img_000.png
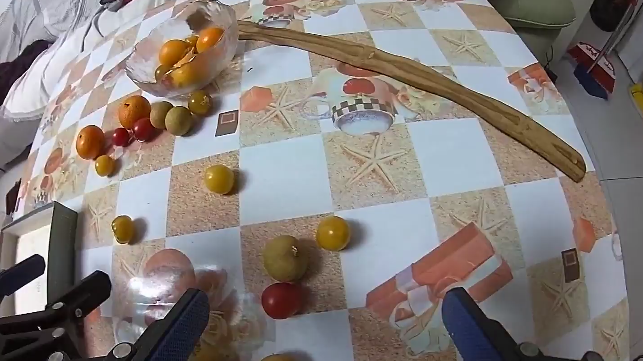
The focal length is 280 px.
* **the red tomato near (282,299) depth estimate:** 15 cm
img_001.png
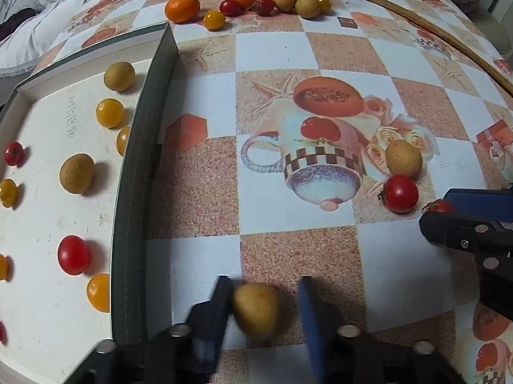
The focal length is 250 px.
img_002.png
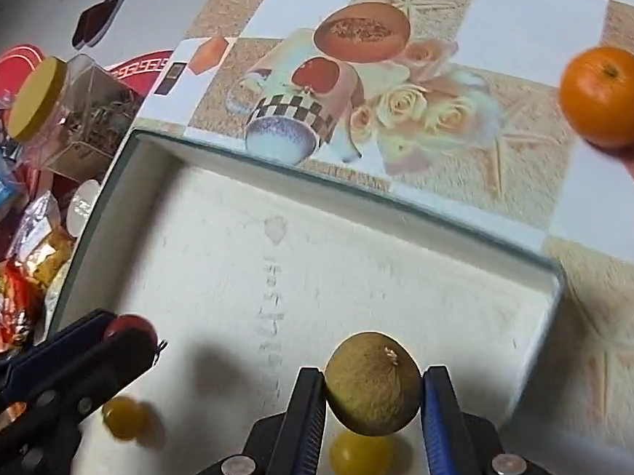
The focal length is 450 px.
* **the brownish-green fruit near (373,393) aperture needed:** 3 cm
